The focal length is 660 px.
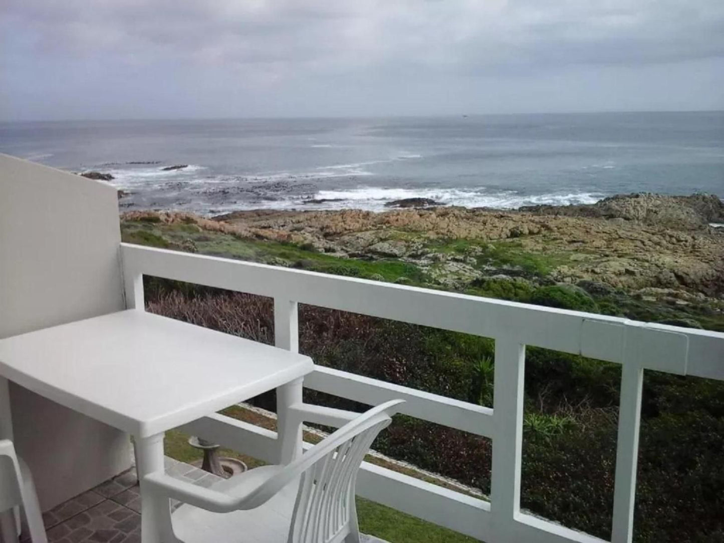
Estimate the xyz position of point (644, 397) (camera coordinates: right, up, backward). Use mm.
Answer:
(1206, -539, -2807)

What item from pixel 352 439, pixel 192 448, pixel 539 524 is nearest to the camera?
pixel 352 439

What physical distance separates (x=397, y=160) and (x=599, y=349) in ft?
8.03

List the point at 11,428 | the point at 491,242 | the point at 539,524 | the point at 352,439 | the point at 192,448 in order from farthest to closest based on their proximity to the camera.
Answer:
the point at 491,242, the point at 192,448, the point at 11,428, the point at 539,524, the point at 352,439

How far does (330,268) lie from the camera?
4227 mm

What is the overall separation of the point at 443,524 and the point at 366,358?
1557mm

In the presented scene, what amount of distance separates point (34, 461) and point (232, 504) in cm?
155

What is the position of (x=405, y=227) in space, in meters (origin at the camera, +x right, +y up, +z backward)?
(0.27, 0.27, -4.02)

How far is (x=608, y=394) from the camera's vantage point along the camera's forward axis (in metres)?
2.94

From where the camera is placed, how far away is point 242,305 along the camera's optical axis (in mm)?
3943

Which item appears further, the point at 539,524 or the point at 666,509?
the point at 666,509

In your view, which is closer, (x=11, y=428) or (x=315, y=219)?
(x=11, y=428)

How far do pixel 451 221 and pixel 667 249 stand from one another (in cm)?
118

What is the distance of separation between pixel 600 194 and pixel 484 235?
0.70 m

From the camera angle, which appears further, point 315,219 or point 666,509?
point 315,219

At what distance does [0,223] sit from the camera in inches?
94.8

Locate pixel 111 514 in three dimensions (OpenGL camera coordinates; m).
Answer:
(-0.96, -0.93, -2.52)

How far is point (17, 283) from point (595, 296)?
2.67 m

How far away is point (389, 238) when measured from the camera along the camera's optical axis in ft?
13.3

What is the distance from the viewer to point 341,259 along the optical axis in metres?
4.23

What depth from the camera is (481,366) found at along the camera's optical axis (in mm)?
3287

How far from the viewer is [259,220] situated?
4.47 meters

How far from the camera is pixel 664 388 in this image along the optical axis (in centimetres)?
279
